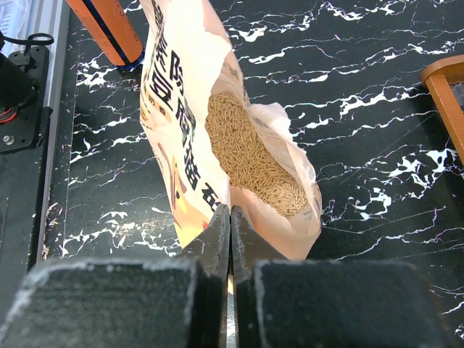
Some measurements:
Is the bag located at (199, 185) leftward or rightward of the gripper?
left

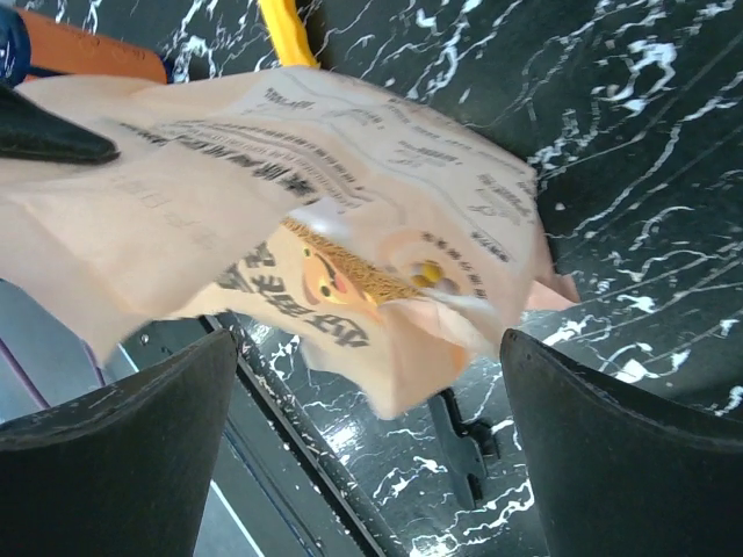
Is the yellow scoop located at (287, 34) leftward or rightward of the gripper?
left

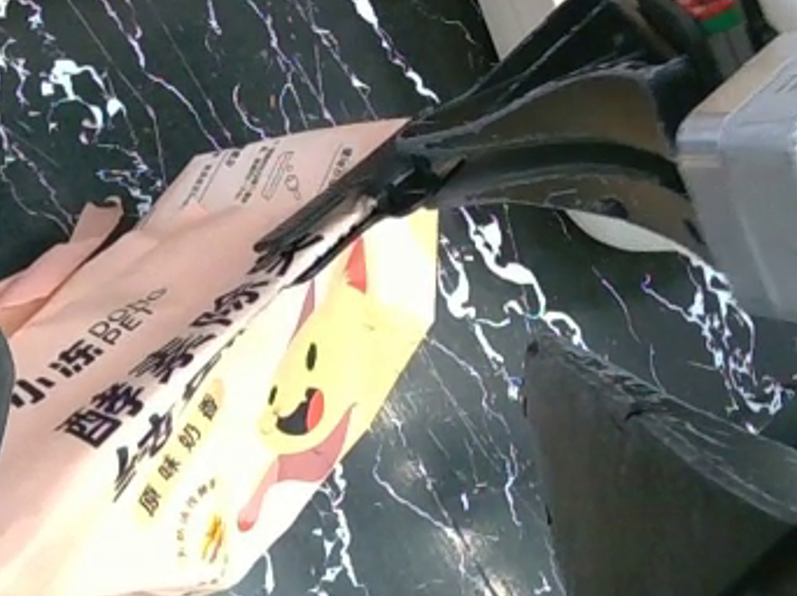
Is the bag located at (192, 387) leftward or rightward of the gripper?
left

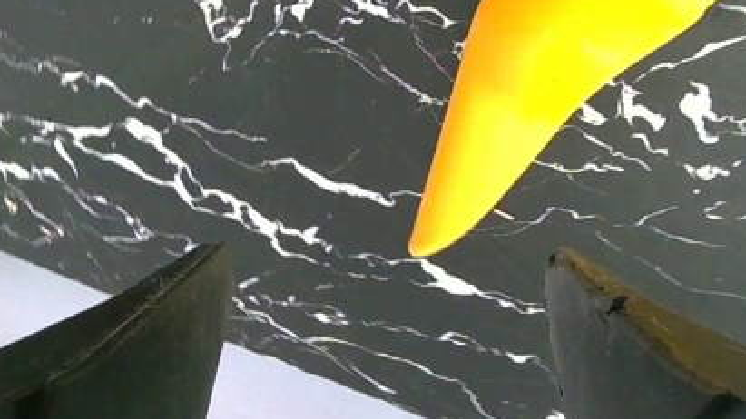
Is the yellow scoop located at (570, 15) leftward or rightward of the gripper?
right

